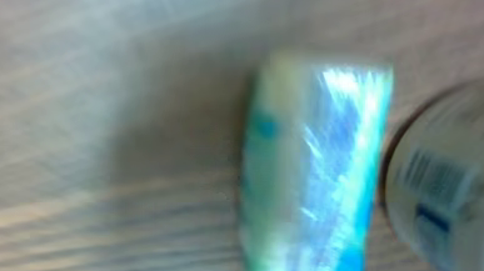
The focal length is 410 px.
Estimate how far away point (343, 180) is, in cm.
10.3
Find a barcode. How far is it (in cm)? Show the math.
Location: (435, 176)
Edges: (425, 199), (445, 159)
Span in the image = √((445 − 425)² + (199 − 159)²) = 45 px
Physical span ≈ 1.3 cm
Distance from the camera = focal length × physical span ÷ span in the image = 410 × 1.3 ÷ 45 = 11.8 cm
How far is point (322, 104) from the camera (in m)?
0.098
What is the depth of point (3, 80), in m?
0.141
